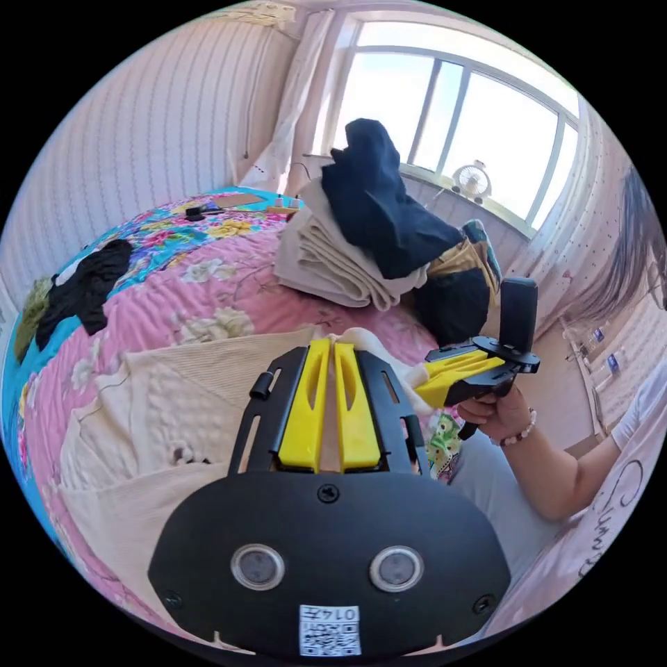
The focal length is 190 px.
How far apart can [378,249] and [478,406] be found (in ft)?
0.98

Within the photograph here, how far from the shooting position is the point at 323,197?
31.9cm

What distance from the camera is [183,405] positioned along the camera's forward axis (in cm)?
27.6

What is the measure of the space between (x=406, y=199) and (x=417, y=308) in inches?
12.49

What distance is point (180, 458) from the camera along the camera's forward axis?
0.703 feet

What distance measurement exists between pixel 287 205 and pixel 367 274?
3.294ft

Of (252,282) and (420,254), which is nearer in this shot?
(420,254)

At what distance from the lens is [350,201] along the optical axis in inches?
11.73

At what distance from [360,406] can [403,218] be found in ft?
1.34

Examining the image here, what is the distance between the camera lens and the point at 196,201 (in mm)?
1036

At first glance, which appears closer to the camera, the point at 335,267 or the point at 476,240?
the point at 335,267

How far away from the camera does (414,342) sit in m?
0.49

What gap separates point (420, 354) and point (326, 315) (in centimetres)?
25.4

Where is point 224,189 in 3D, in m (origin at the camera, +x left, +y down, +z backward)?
(1.071, -1.434, -1.338)

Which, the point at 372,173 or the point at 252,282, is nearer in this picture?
the point at 372,173

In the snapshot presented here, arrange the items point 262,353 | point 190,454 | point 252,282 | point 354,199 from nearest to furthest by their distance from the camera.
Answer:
point 190,454 < point 354,199 < point 262,353 < point 252,282

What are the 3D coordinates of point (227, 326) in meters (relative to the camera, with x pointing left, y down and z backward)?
(0.257, -0.031, -0.416)

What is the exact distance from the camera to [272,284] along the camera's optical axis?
1.745ft

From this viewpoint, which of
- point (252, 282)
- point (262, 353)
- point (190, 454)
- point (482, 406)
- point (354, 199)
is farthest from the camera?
point (252, 282)

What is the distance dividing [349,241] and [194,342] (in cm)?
40.2

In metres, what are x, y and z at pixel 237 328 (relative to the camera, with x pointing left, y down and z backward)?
(0.230, -0.027, -0.419)

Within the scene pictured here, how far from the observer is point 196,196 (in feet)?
3.83

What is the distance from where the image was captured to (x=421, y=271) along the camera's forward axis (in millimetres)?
390
